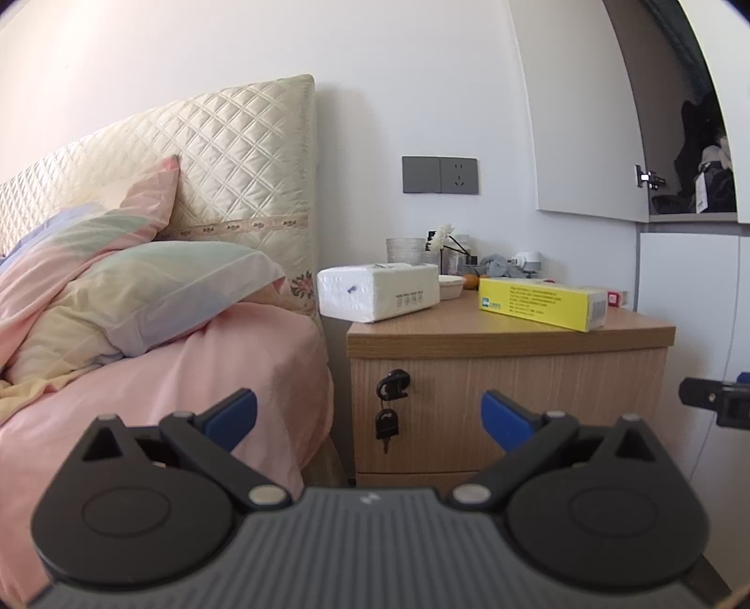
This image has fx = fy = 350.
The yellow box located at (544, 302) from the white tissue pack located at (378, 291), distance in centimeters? Roughly 18.1 cm
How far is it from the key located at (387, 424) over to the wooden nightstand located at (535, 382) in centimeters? Roughly 16.1 cm
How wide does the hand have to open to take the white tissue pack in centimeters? Roughly 5.9 cm
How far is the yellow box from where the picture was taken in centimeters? Roughly 34.4 cm
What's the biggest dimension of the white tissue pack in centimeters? Roughly 15.6 cm
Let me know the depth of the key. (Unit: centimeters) Roughly 33.0 cm
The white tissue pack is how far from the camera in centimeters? Roughly 35.9 cm
